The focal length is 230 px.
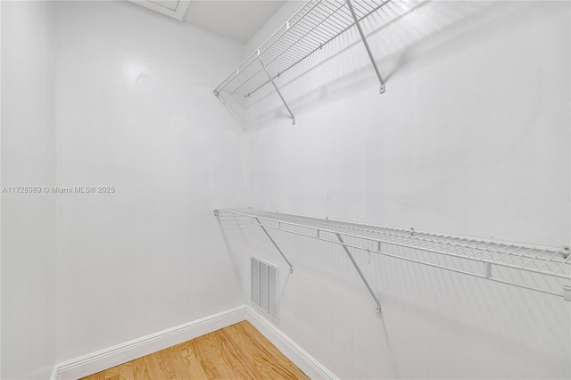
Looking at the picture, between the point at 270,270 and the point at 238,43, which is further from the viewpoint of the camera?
the point at 238,43

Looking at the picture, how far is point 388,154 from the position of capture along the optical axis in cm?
102

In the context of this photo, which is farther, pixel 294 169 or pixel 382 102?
pixel 294 169

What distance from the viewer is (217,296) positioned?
6.38 ft

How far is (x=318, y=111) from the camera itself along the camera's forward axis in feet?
4.48

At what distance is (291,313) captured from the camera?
5.19 feet

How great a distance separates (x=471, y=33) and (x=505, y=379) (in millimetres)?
1127

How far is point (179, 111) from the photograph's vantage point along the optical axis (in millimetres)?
1786

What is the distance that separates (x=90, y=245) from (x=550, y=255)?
7.06 ft

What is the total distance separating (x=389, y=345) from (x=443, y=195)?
697mm

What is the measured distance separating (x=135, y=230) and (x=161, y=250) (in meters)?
0.23

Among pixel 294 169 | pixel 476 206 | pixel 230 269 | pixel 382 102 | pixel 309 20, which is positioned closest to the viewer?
pixel 476 206

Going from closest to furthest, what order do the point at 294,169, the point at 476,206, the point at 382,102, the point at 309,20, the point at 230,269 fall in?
the point at 476,206
the point at 382,102
the point at 309,20
the point at 294,169
the point at 230,269

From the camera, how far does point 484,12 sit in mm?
756

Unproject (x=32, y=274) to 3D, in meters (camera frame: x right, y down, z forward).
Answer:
(-1.15, 0.38, 1.05)

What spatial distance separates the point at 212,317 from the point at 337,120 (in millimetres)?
1802

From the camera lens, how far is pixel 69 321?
1401 mm

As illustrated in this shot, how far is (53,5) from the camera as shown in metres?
1.34

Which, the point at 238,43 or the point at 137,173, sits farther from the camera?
the point at 238,43

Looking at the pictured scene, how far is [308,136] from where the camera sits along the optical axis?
1.43 meters

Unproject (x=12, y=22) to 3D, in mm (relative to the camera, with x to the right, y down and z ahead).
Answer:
(-1040, -639, 877)

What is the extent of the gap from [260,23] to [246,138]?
912 millimetres

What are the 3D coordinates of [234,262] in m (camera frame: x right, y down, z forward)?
(-0.46, 0.65, 2.04)
